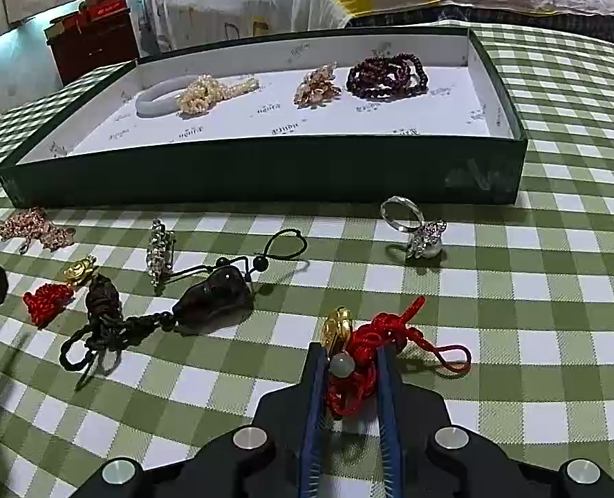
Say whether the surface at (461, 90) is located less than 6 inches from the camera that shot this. no
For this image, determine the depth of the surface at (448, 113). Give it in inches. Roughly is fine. 10 inches
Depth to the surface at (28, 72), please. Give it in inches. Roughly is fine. 78 inches
